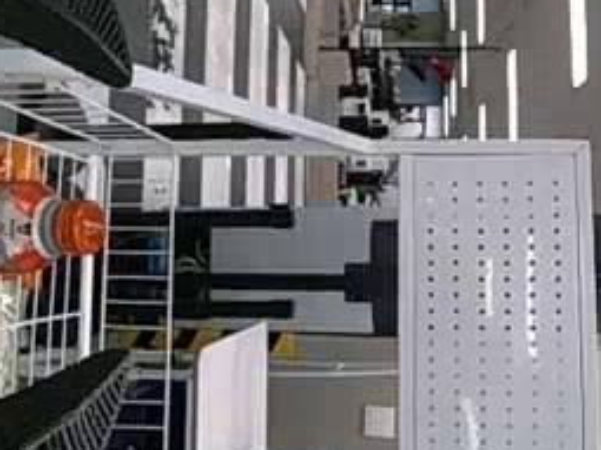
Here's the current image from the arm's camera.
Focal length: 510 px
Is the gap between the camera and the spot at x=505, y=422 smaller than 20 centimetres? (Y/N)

N

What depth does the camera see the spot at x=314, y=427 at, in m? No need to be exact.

roughly 2.15 metres

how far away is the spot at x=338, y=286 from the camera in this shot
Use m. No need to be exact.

roughly 1.41 metres

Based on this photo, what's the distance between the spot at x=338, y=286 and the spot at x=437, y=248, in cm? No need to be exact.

roughly 91 centimetres

